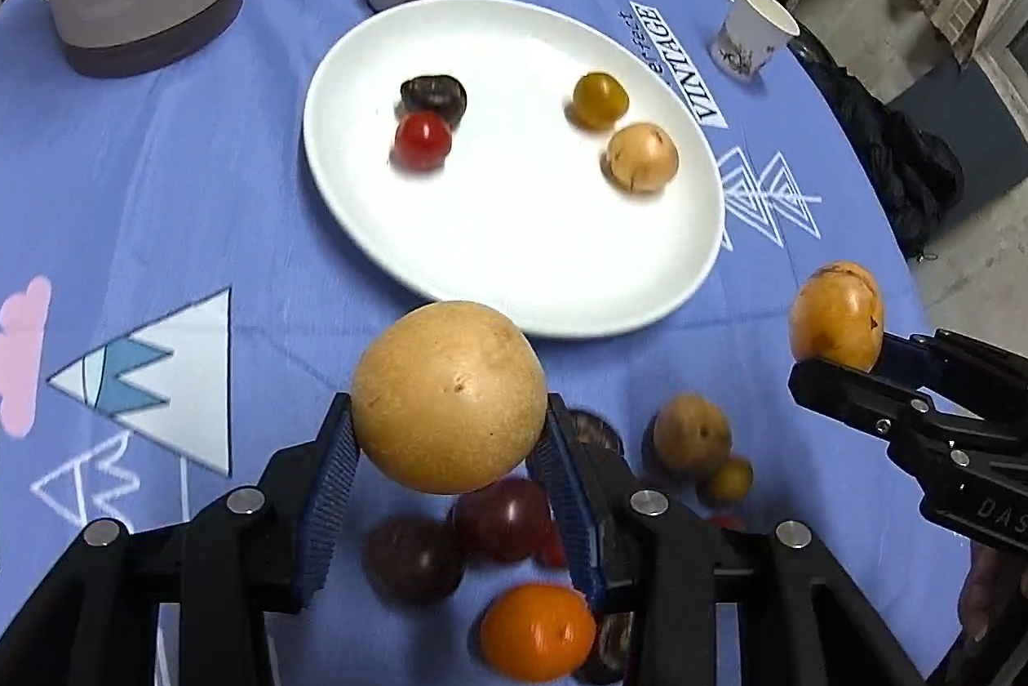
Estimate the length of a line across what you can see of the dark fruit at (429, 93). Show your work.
Physical size: about 3.9 cm
Endpoints: (402, 84), (466, 107)
Size in pixels = sqrt((466 - 402)^2 + (107 - 84)^2) = 68 px
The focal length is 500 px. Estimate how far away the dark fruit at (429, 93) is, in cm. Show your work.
Depth = focal length * physical size / size in pixels = 500 * 3.9 / 68 = 28.7 cm
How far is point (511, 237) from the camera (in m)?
0.269
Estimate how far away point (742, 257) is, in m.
0.309
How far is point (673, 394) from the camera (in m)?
0.252
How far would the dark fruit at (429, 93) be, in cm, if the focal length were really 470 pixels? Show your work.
Depth = focal length * physical size / size in pixels = 470 * 3.9 / 68 = 27.0 cm
